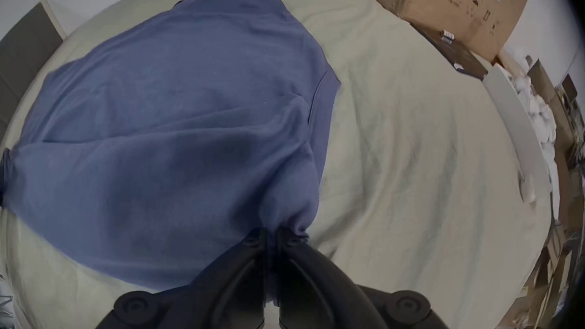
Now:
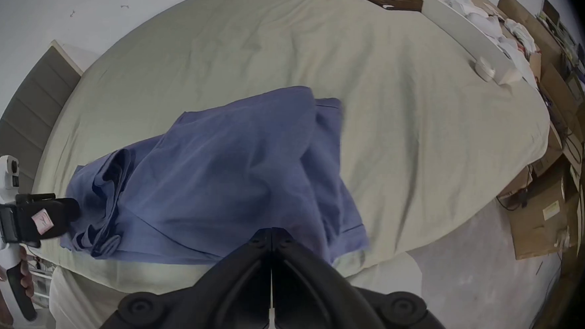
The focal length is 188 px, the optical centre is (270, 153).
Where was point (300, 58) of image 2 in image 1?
[370, 162]
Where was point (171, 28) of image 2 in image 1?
[162, 6]
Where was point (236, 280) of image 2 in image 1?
on the gripper
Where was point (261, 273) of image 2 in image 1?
on the gripper
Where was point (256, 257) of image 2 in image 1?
on the gripper
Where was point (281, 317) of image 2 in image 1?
on the gripper
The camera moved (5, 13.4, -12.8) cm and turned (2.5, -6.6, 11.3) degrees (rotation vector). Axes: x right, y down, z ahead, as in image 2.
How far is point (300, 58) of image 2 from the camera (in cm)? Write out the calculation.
Match in image 1: (370, 162)
Lens distortion: too large to triangulate
Depth by eye ~ 25.1 cm
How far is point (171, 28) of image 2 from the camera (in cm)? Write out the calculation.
Match in image 1: (162, 6)
Lens distortion: too large to triangulate
Depth by eye ~ 47.9 cm
